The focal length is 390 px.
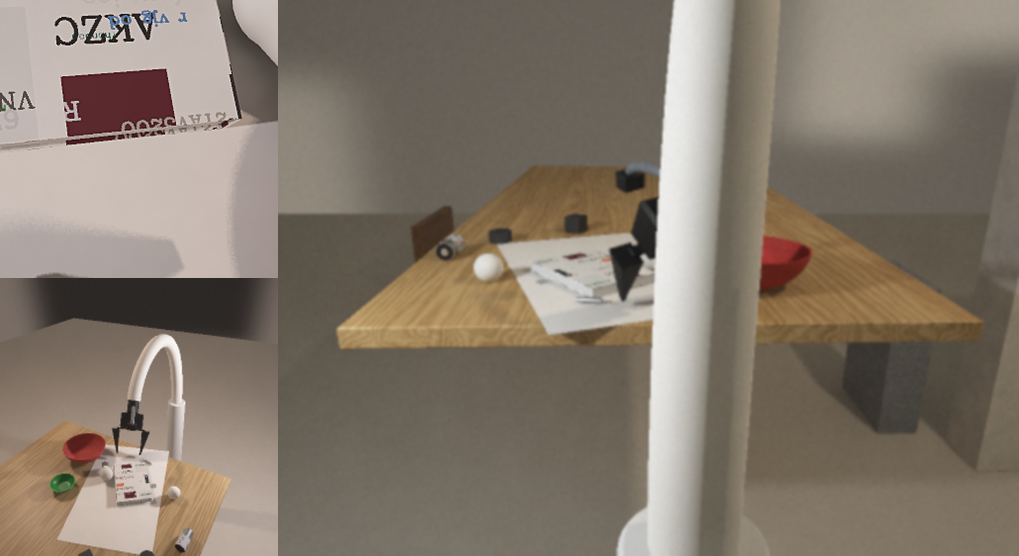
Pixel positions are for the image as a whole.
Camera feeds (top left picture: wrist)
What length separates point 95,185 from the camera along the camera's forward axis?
15.3 cm

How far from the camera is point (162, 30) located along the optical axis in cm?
15.5

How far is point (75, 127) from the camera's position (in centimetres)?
13.9

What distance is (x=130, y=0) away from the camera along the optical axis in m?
0.155

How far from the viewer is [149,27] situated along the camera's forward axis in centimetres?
15.4

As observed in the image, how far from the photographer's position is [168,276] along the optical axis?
15.1 centimetres

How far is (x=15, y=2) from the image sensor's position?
14.4 centimetres

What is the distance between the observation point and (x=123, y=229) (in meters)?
0.151
